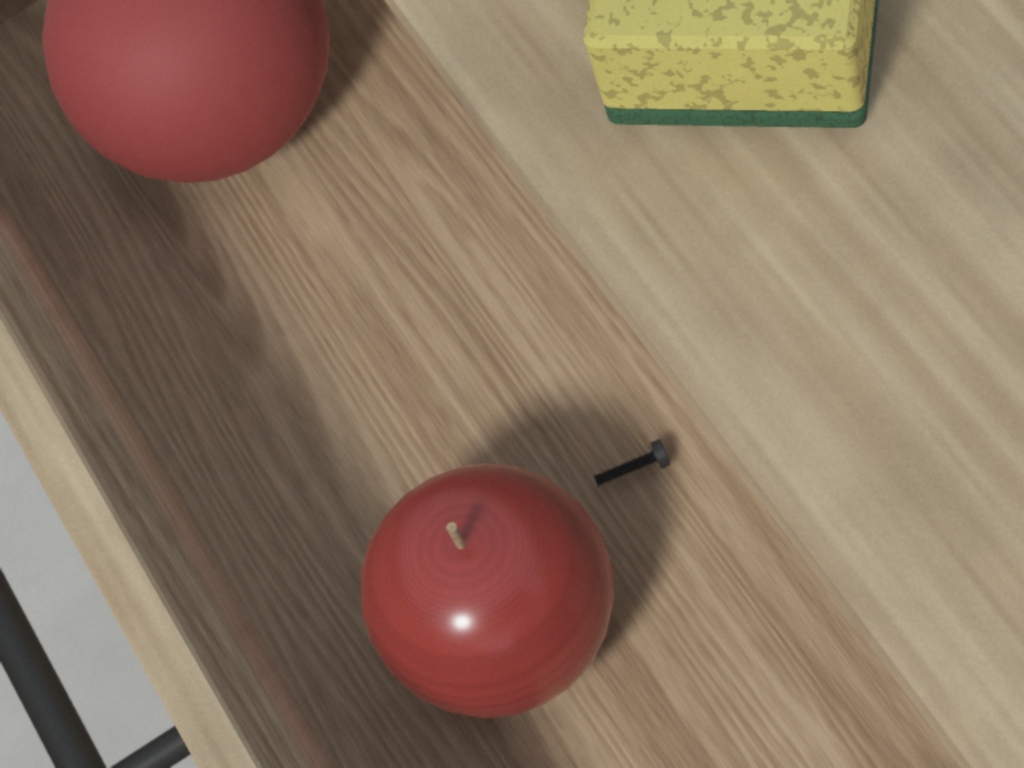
1. closest to cam between the spot at pixel (192, 465) and the spot at pixel (698, 123)?
The spot at pixel (698, 123)
2. Who's closer to the camera, the spot at pixel (842, 566) or the spot at pixel (307, 566)?
The spot at pixel (842, 566)
3. Work out how far the spot at pixel (501, 259) is from the camera's viewpoint. No need to be exact.
Around 669 mm
4. Roughly how far is the bolt seen at (636, 464) from the spot at pixel (501, 259) in the actual scene? No need to be exact.
Around 79 mm
5. What's the distance from my viewpoint to the bolt seen at (636, 464)? No need to be exact.
Around 626 mm
6. the depth at the spot at pixel (770, 233)? No need to be exact.
Around 538 mm
